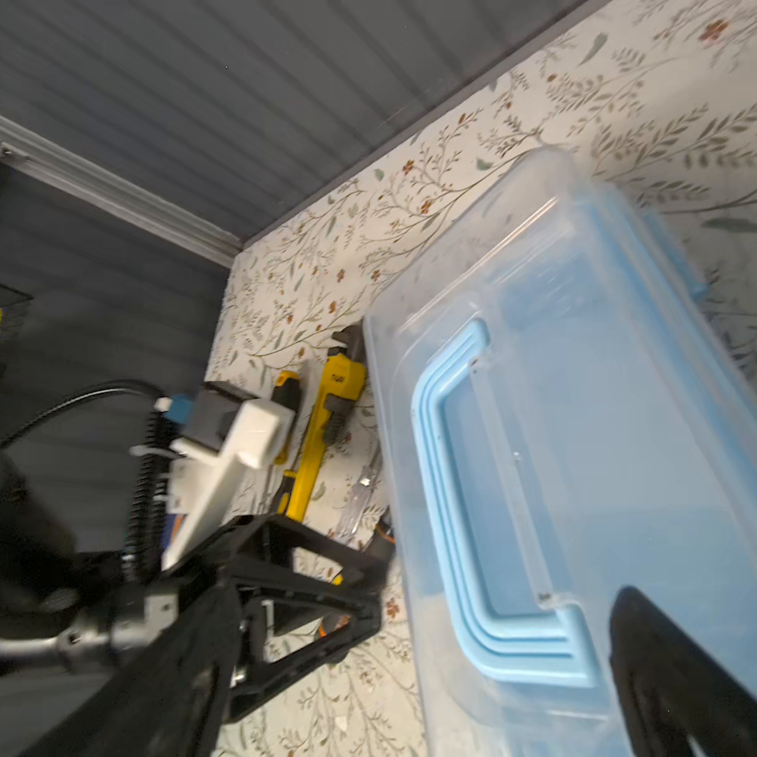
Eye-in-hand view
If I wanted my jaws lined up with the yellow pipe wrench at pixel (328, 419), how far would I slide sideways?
It comes to 9.7 cm left.

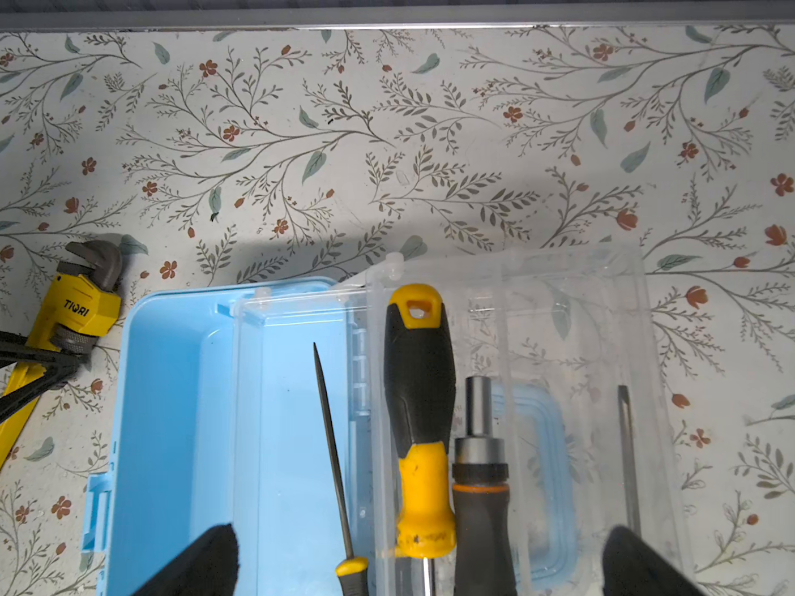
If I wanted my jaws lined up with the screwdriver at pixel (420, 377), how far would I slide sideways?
It comes to 0.2 cm right.

